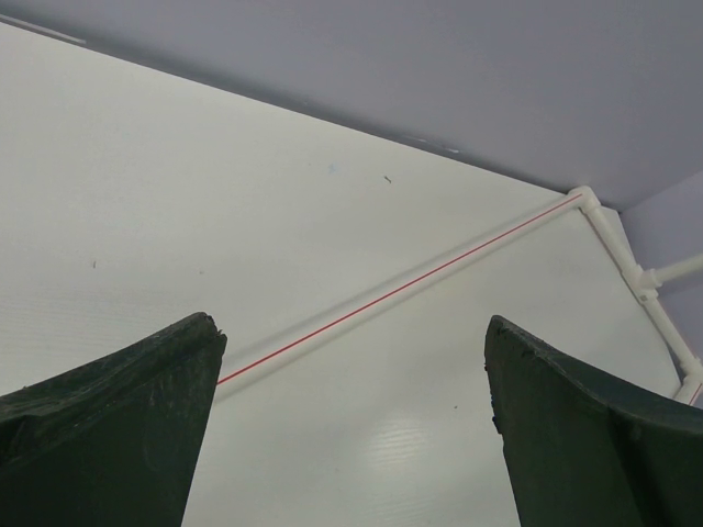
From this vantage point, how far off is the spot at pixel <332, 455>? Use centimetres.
approx. 44.8 cm
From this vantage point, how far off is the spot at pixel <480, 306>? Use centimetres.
approx. 63.1 cm
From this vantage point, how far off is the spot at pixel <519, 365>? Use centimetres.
approx. 11.2 cm
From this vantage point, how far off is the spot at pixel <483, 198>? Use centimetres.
approx. 73.6 cm
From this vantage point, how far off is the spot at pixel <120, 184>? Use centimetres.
approx. 46.0 cm
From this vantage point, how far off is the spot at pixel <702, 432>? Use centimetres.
approx. 5.9 cm
